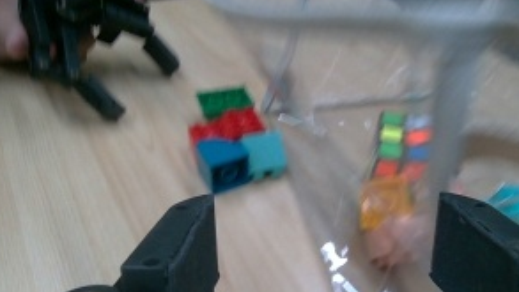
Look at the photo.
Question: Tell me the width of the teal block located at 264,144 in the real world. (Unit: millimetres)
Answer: 28 millimetres

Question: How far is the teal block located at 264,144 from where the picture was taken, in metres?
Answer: 0.301 metres

